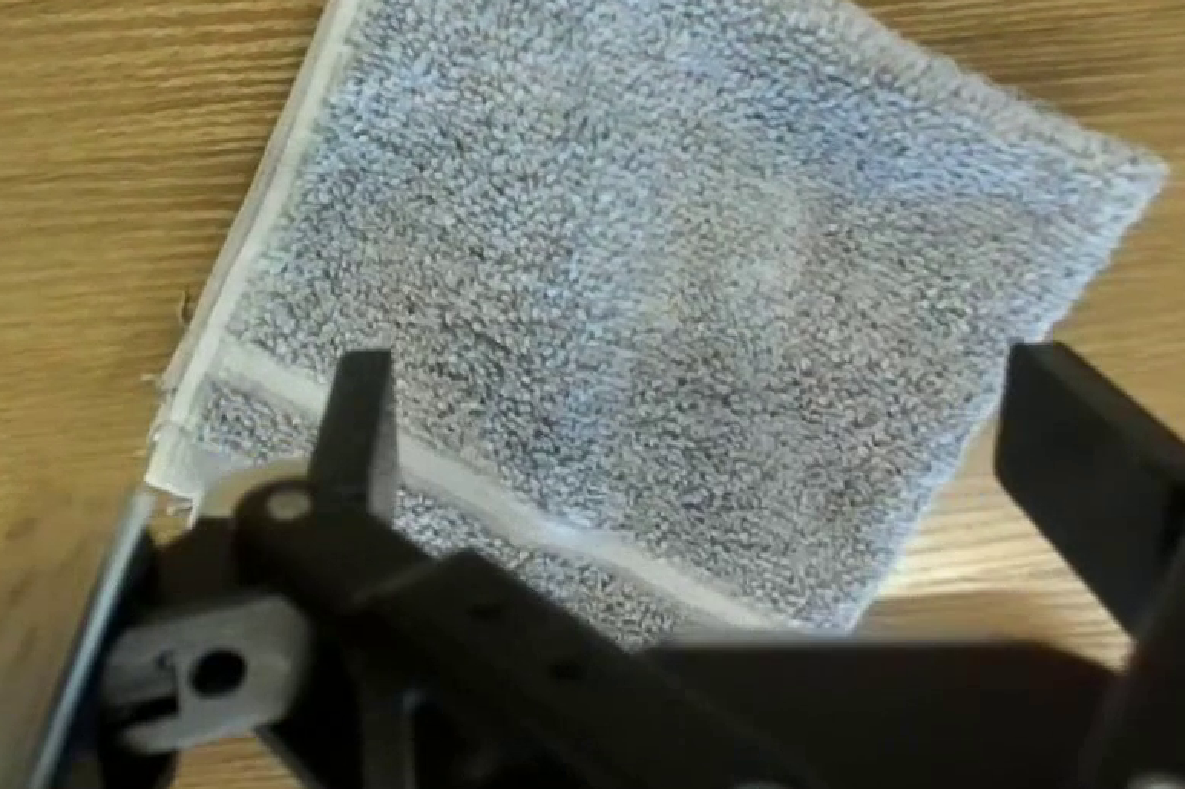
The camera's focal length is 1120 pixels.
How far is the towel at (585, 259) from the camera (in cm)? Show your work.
True size ≈ 16.1 cm
Edges: (278, 125), (976, 431)
Size in pixels = √((976 - 278)² + (431 - 125)²) = 762 px
Depth = focal length × true size / size in pixels = 1120 × 16.1 / 762 = 23.7 cm
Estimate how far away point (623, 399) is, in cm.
24.5
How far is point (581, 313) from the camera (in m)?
0.24
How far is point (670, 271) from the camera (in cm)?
24.0
